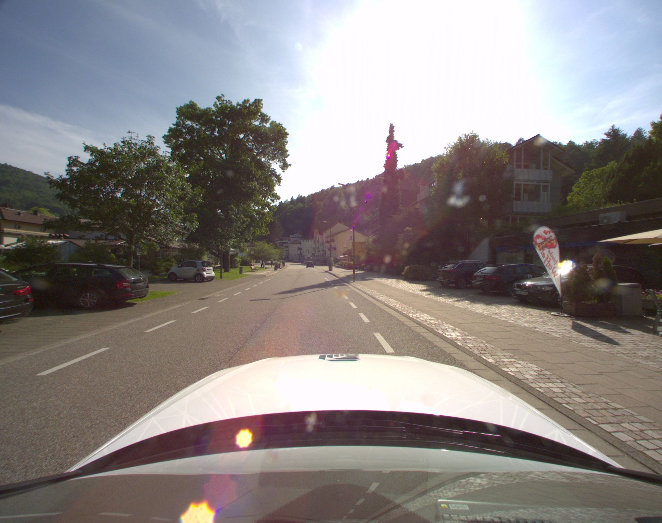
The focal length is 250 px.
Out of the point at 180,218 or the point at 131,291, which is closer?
the point at 131,291

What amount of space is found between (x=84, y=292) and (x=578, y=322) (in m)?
14.1

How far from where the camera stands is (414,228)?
81.3 ft

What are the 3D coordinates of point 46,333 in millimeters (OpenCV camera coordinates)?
(-6338, 1596, 5423)

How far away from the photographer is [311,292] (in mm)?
12502

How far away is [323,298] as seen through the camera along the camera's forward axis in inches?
407

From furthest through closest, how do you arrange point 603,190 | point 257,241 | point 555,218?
point 257,241 → point 603,190 → point 555,218

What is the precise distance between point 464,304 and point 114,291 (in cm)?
1170

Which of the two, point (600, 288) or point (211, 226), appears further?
point (211, 226)

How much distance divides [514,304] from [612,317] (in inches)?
92.5

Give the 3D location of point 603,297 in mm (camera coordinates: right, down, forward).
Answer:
(7505, 1048, 6935)

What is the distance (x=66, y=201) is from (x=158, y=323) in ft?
22.1

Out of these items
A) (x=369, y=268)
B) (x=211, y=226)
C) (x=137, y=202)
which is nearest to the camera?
(x=137, y=202)

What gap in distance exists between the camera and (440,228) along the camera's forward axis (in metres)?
23.7

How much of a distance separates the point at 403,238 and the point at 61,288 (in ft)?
76.4

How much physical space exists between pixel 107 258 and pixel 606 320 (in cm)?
2451

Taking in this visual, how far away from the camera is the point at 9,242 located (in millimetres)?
44950

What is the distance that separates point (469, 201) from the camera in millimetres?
22836

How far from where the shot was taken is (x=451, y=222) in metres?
23.9

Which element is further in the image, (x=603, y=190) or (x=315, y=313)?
(x=603, y=190)

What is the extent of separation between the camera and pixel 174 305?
9157 mm

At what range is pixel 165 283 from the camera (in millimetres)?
16182

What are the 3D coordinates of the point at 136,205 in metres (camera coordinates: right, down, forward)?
(-8.59, -2.29, 10.65)
